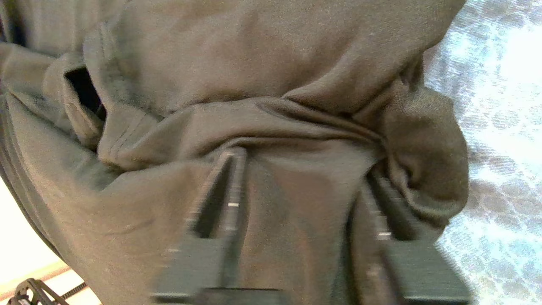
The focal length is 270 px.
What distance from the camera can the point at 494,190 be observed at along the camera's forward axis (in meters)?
0.086

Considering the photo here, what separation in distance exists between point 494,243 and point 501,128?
38 millimetres

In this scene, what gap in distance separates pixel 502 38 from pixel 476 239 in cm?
6.5

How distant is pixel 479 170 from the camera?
8.7 cm

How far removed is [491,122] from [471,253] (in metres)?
0.045

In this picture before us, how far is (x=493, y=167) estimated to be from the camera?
8.5 centimetres

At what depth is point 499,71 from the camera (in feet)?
0.270

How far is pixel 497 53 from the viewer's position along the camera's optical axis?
82mm

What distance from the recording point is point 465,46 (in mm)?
87

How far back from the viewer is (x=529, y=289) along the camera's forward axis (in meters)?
0.086

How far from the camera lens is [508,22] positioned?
0.080 m

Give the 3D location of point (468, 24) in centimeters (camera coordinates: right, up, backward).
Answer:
(6.2, 4.2, -8.6)

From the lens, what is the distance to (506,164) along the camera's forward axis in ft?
0.274

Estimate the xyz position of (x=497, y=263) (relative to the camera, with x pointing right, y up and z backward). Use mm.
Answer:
(74, -36, -89)

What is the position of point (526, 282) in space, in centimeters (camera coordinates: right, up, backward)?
(8.1, -4.1, -8.6)
